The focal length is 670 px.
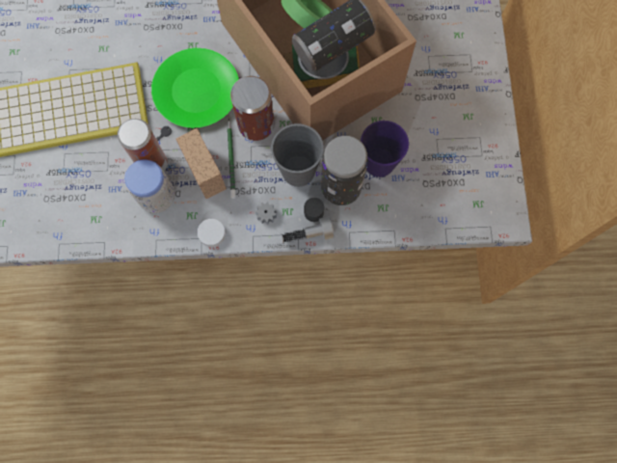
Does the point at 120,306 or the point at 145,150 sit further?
the point at 120,306

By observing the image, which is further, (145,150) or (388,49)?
(388,49)

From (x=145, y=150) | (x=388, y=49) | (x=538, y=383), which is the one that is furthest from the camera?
(x=538, y=383)

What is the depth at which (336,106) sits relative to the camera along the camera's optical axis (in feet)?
3.568

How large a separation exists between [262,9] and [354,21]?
28.2 cm

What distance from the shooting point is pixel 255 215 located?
3.772 ft

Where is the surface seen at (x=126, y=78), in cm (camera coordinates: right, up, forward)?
(-32.7, 27.5, 120.1)

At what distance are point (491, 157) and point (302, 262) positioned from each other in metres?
0.704

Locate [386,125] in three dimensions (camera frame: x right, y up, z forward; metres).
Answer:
(0.129, 0.176, 1.111)

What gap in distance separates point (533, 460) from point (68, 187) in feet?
4.077

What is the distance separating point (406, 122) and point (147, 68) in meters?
0.482

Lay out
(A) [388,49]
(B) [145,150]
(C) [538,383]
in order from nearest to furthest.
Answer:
(B) [145,150], (A) [388,49], (C) [538,383]

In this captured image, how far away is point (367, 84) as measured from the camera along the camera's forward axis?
3.555ft

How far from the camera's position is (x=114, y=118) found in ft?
3.873

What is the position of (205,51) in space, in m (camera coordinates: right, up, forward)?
(-0.187, 0.328, 1.216)

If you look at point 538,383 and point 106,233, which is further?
point 538,383

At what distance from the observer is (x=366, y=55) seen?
1228 mm

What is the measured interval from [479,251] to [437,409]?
41.6cm

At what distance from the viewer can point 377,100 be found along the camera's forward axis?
117.6 cm

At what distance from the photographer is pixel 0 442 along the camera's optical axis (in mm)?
1639

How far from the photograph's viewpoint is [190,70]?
3.999 ft

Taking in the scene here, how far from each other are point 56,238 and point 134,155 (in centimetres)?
21.4

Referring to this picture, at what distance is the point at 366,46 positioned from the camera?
1.214 metres
